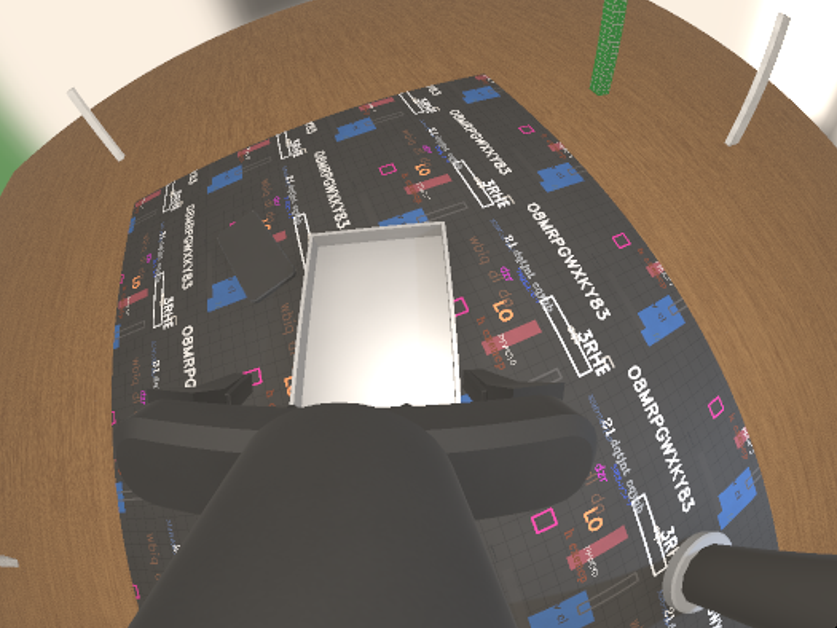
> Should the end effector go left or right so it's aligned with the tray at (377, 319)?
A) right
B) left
A
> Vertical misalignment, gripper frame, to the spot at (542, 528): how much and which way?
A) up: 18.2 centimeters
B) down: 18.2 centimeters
B
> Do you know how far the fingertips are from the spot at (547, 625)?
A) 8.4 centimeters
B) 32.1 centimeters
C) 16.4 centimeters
B
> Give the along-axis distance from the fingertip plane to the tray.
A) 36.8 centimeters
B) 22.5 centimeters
B
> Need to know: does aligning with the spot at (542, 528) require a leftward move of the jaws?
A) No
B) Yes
A
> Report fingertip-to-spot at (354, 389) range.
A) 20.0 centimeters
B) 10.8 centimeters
A
